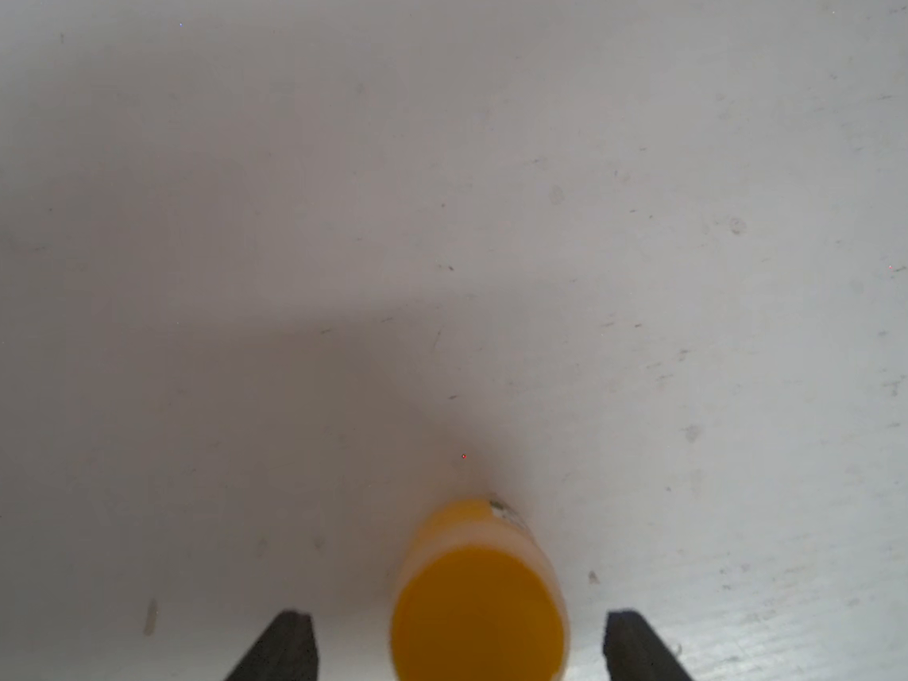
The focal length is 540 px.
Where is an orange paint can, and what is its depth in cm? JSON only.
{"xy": [477, 649], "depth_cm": 9.5}
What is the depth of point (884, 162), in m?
0.135
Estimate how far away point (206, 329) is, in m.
0.132
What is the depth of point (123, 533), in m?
0.129
